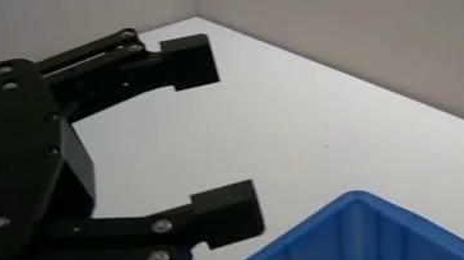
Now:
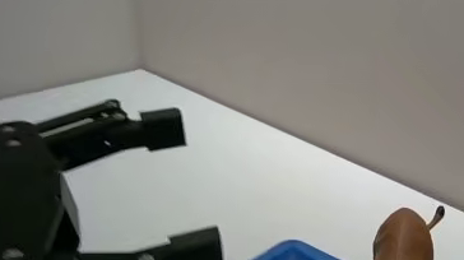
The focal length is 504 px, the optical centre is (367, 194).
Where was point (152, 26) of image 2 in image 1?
out of view
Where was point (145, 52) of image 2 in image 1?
[201, 1]
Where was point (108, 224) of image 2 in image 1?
[168, 181]
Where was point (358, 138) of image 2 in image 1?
[428, 75]
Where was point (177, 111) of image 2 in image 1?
[205, 38]
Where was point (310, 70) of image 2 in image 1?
[371, 2]
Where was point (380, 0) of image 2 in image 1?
out of view
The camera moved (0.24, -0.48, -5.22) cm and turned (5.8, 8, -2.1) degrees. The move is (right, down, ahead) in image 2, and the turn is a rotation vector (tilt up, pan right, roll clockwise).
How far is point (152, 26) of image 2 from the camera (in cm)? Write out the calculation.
In image 1: out of view, so can't triangulate
Depth ~ 82.2 cm
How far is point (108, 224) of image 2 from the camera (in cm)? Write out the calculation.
In image 1: (168, 181)
Lens distortion: small
Corrected for the turn = (168, 181) rotated by (-5.8, -8, 2.1) degrees = (81, 224)
Parallax in x = 81 - 108 = -27 px
Pixels from centre = 81 - 367 = -286 px
Depth = (focal length * move right - pixels from centre * move ahead) / parallax = (504 * 0.24 - (-286) * (-5.22)) / (-27) = (120.96 - 1492.92) / (-27) = -1371.96 / (-27) = 50.8 cm
